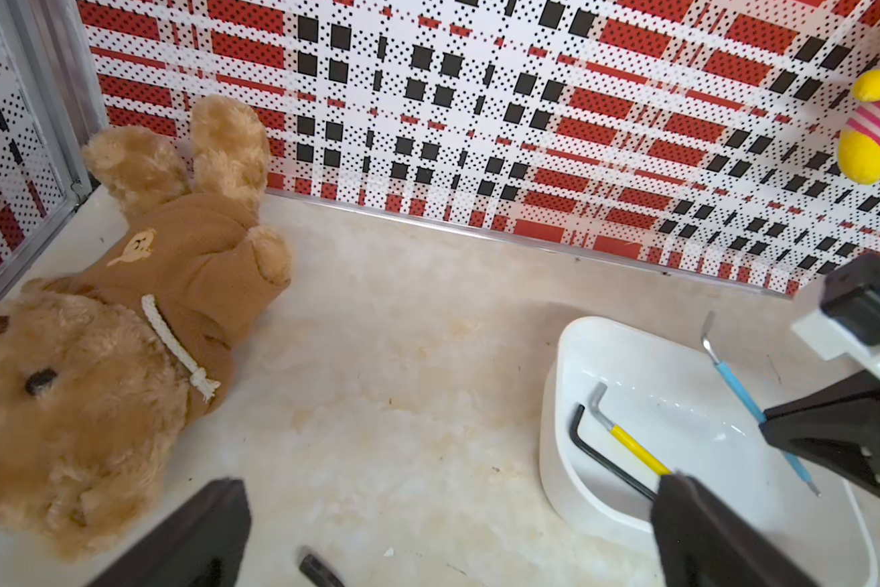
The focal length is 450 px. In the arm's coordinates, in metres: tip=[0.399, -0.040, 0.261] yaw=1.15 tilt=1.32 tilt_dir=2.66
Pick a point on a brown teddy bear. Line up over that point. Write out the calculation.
Brown teddy bear: at (100, 357)
Going straight down, the gripper lands: below the image
Gap right in the image ≈ -0.163 m
Gap up in the image ≈ 0.111 m
Image right, in the arm's axes = (cos(yaw), sin(yaw)) = (cos(1.15), sin(1.15)) = (0.408, 0.913)
Image up, in the arm's axes = (-sin(yaw), cos(yaw)) = (-0.913, 0.408)
Move = gap right · image right + gap up · image up = -0.163 · (0.408, 0.913) + 0.111 · (-0.913, 0.408) = (-0.168, -0.104) m
Target = tip + move = (0.399, -0.040) + (-0.168, -0.104) = (0.231, -0.144) m
Length of the move = √((-0.168)² + (-0.104)²) = 0.198 m
Lined up before the move (within 0.02 m)? 0.198 ≥ 0.02, so no
